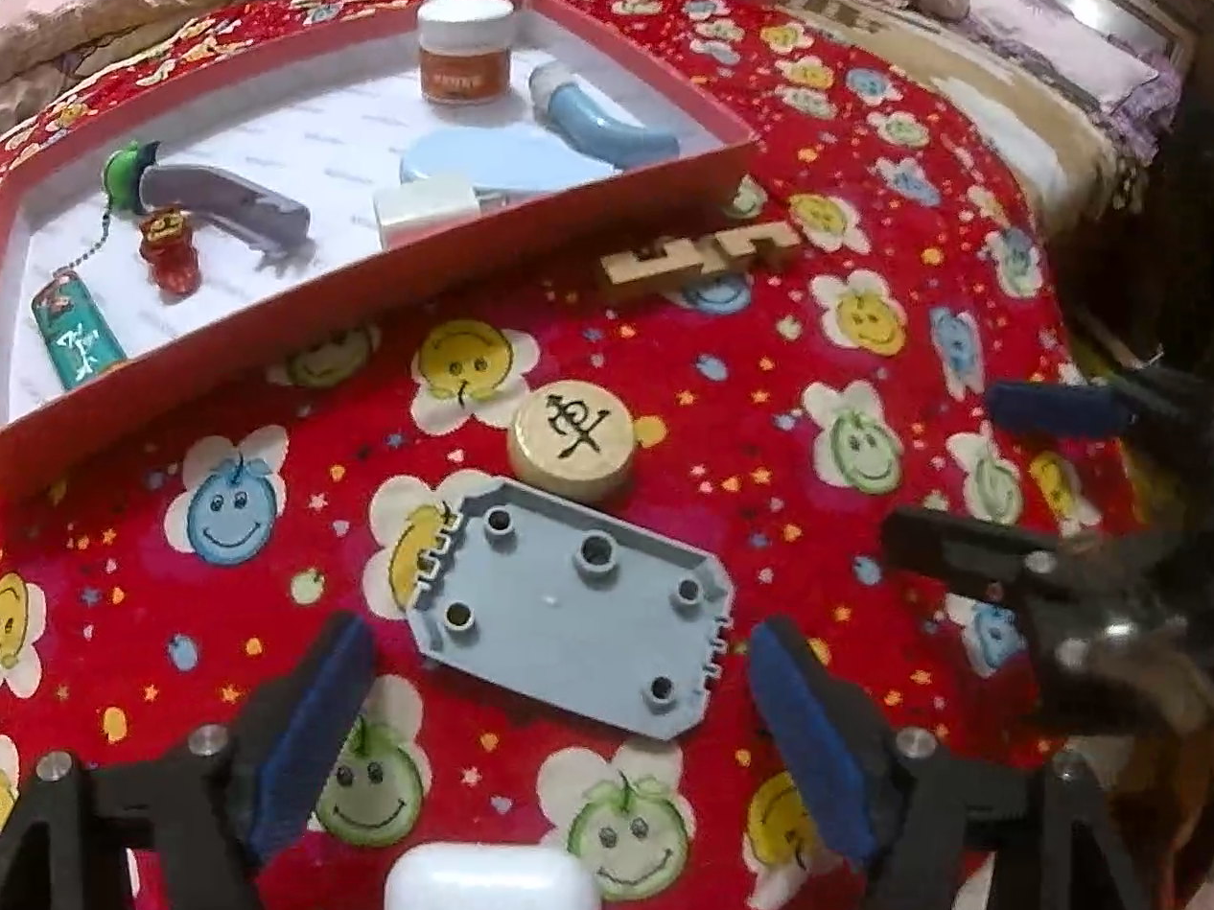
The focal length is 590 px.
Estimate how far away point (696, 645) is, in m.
0.125
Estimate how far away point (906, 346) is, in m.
0.178
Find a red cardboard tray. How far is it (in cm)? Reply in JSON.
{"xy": [353, 288], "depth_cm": 14.0}
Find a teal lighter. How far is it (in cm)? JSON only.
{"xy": [76, 327], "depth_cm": 13.9}
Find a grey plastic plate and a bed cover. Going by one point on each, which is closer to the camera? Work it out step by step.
Grey plastic plate: at (571, 610), depth ≈ 12.7 cm
Bed cover: at (678, 345), depth ≈ 16.9 cm
Depths: 12.7 < 16.9
Closer to the camera: grey plastic plate
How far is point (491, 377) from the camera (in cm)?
15.7
